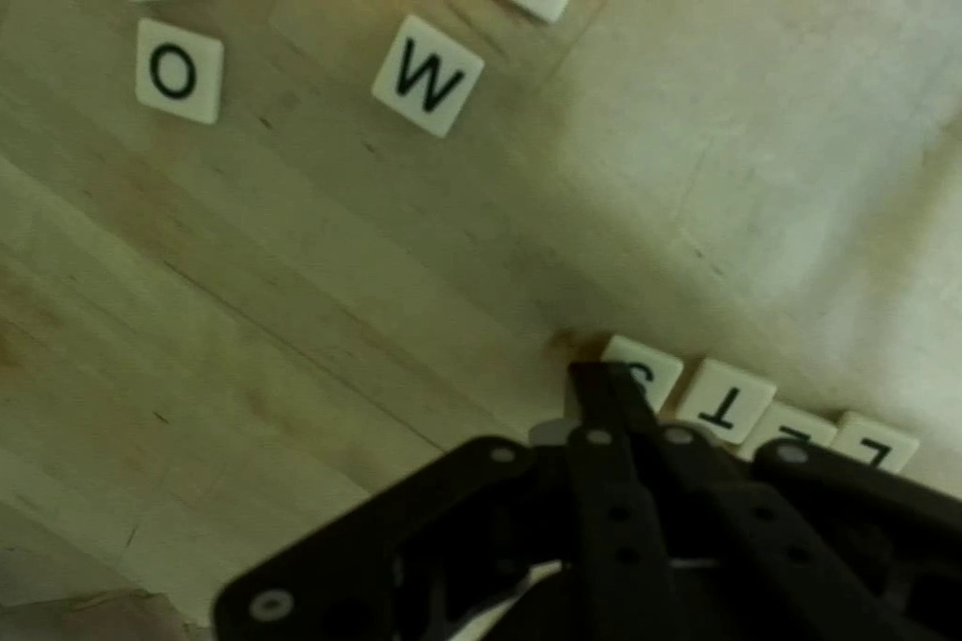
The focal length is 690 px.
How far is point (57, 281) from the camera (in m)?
0.189
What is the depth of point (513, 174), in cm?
15.6
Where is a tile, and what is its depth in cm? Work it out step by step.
Pixel: (729, 395)
Edge pixels: (691, 384), (759, 417)
Size in the image = sqrt((759 - 691)**2 + (417 - 384)**2) = 76 px
Real size ~ 1.9 cm
Distance from the camera = focal length * real size / size in the image = 690 * 1.9 / 76 = 17.2 cm
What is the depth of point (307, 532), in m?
0.217
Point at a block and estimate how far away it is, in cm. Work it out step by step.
Pixel: (430, 71)
Edge pixels: (388, 53), (466, 100)
Size in the image = sqrt((466 - 388)**2 + (100 - 53)**2) = 91 px
Real size ~ 1.9 cm
Distance from the camera = focal length * real size / size in the image = 690 * 1.9 / 91 = 14.4 cm
